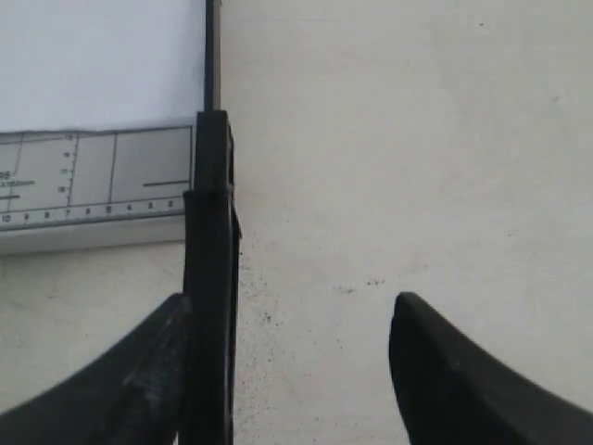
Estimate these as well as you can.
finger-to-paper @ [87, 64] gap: 218 millimetres
